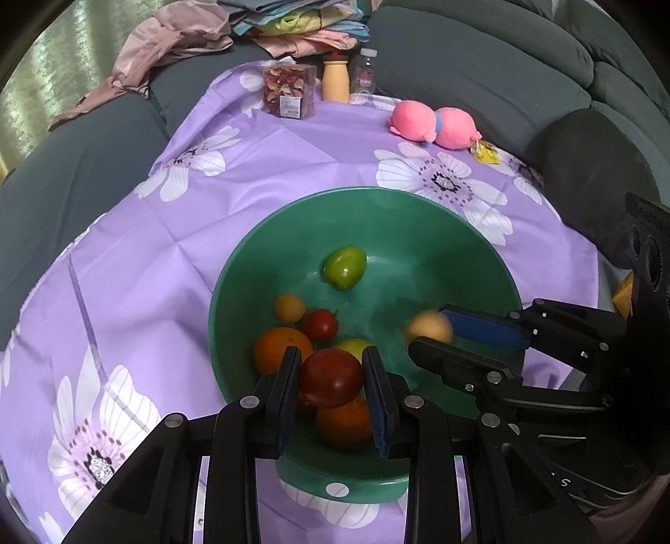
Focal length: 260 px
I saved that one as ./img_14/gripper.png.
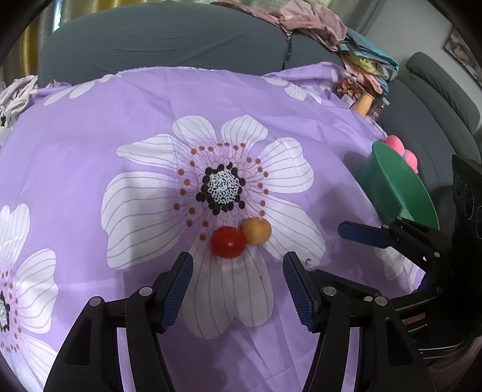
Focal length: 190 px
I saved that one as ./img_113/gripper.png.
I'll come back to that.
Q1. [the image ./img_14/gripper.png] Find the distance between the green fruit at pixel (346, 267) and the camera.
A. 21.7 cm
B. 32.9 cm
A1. A

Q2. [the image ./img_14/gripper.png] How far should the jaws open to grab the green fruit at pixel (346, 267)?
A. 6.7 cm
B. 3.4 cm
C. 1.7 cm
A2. B

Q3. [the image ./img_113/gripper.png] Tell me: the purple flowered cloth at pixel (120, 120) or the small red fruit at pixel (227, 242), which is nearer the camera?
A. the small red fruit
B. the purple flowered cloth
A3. A

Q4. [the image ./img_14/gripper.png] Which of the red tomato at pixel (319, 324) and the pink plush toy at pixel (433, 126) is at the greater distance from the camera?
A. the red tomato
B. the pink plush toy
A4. B

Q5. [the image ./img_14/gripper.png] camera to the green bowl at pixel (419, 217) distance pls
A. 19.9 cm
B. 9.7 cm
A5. A

